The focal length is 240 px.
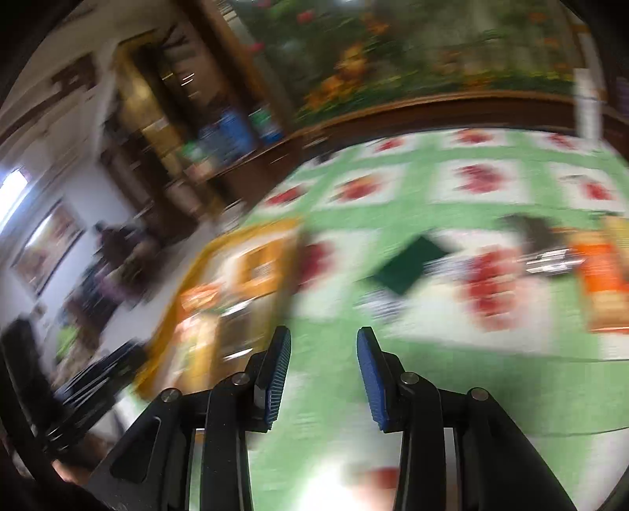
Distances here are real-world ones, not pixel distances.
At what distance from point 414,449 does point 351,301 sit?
7.47 inches

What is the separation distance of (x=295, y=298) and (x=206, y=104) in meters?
2.324

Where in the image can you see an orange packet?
(602, 282)

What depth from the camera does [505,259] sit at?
18.1cm

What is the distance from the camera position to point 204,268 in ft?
1.220

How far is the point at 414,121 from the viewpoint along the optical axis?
0.935 metres

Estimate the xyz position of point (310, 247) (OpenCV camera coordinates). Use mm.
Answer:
(-14, -31, 331)

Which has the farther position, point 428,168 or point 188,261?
point 188,261

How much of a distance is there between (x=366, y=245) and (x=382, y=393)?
226 mm

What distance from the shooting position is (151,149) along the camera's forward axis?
2947 mm

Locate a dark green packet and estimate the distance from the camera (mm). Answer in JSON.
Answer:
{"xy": [408, 267], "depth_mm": 229}

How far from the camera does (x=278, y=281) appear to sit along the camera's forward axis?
0.813 ft

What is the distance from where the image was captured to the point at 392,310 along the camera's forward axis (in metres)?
0.207

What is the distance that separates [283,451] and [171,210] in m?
4.001

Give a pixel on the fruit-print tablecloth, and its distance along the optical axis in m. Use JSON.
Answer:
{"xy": [453, 361], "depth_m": 0.151}

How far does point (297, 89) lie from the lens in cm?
113.7

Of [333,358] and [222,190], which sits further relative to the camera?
[222,190]

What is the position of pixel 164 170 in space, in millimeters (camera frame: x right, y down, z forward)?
(-2634, -1683, 3198)

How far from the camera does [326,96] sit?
1.081 metres

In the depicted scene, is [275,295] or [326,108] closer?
[275,295]
